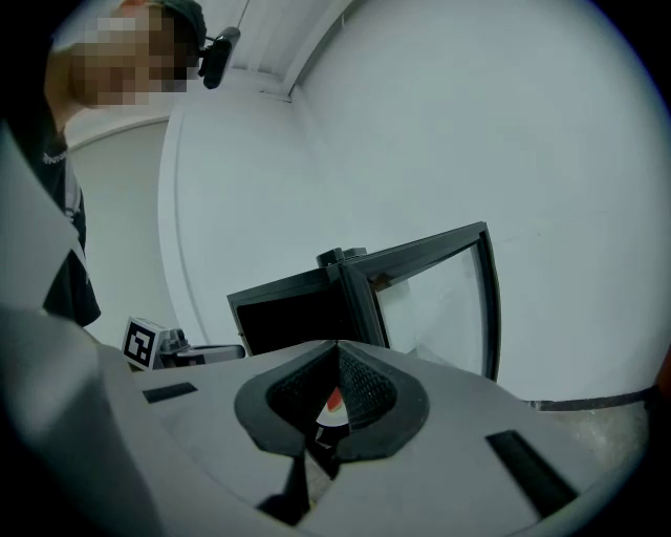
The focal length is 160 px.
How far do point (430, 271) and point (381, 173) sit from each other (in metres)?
0.744

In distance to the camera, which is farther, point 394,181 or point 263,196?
point 263,196

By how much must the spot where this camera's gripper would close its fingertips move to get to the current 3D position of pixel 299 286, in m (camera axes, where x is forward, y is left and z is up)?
(0.143, 0.054, 0.018)

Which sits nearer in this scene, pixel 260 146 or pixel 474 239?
pixel 474 239

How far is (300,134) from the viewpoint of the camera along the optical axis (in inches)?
41.87

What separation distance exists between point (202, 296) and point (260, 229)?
0.448 m

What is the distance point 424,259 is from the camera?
0.608 feet

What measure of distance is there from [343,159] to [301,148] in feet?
1.389

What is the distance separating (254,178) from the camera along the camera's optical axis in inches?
32.29

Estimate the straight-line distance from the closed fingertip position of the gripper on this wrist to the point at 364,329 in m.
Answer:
0.050

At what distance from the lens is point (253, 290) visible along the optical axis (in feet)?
1.027

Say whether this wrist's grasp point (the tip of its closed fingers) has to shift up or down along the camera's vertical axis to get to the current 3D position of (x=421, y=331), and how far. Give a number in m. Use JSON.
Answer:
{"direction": "down", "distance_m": 0.042}

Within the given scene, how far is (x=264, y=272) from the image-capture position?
787mm

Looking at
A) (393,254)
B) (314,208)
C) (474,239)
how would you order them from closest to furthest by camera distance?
(393,254), (474,239), (314,208)

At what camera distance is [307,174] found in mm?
1043

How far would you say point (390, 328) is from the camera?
157mm

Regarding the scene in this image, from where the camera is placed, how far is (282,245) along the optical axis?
867 mm

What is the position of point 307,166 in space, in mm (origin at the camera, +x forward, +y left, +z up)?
(1054, 218, 731)

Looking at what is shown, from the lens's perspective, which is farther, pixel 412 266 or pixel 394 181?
pixel 394 181

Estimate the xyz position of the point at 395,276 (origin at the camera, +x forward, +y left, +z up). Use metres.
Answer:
(0.163, -0.062, -0.012)

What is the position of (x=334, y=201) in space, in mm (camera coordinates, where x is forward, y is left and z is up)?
(1033, 15, 428)

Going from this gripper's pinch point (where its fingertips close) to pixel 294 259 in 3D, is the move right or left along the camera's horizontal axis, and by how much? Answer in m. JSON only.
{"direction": "left", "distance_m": 0.241}

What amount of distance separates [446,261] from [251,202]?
3.072ft

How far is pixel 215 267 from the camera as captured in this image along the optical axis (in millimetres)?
651

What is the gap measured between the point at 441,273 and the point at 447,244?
0.149ft

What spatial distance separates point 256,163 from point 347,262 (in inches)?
42.44

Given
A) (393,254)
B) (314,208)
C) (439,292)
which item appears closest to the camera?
(393,254)
